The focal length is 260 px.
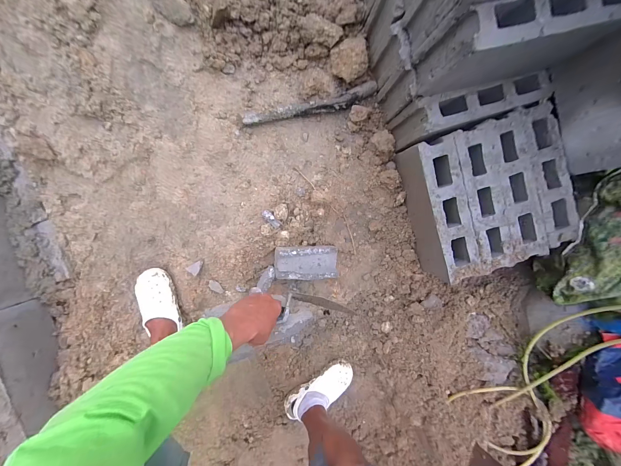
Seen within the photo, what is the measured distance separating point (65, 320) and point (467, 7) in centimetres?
142.2

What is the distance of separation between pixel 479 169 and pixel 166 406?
2.747 ft

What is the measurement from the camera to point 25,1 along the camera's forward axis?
2.409ft

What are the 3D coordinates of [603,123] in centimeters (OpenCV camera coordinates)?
(71.8, -26.8, 63.9)

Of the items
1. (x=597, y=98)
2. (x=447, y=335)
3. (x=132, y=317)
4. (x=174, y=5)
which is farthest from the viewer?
(x=447, y=335)

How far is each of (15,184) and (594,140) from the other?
1741mm

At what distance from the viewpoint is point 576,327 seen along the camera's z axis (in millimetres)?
880

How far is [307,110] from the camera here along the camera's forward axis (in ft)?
2.71

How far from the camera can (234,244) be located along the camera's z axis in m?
0.81

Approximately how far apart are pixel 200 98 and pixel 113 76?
249mm

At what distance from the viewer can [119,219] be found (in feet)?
2.62

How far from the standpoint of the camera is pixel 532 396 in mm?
972

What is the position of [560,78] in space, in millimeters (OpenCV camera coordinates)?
(660, -407, 689)

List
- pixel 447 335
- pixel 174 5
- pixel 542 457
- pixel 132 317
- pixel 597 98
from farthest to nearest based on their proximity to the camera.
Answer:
1. pixel 542 457
2. pixel 447 335
3. pixel 132 317
4. pixel 174 5
5. pixel 597 98

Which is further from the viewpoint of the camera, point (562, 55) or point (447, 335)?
point (447, 335)

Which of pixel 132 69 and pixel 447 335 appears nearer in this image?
pixel 132 69

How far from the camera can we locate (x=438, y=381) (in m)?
0.95

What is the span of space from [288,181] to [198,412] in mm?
831

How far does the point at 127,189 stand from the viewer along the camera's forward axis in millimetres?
790

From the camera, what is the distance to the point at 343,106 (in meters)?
0.84

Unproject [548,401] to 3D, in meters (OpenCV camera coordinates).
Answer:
(0.868, 0.614, 0.954)

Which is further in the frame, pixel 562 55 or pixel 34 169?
pixel 34 169

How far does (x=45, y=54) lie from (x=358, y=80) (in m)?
0.93
